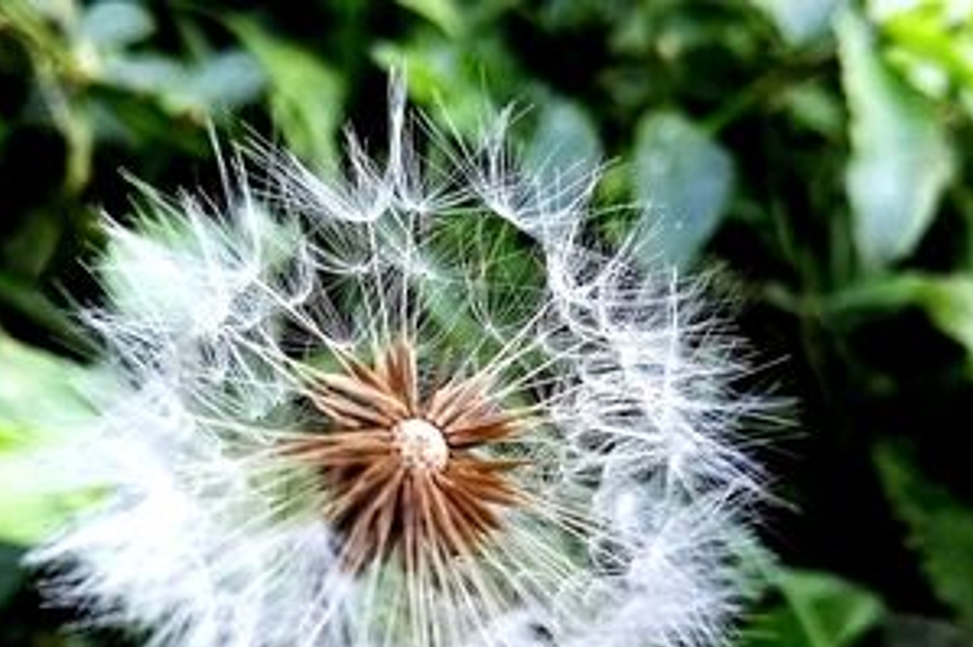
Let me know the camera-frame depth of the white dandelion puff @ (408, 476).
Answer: 7.8 in
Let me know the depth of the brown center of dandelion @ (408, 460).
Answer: 7.8 in
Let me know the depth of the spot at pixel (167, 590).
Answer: 8.0 in
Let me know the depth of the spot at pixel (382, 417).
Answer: 7.9 in
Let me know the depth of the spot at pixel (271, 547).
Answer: 8.0 in
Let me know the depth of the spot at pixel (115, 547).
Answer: 8.1 in
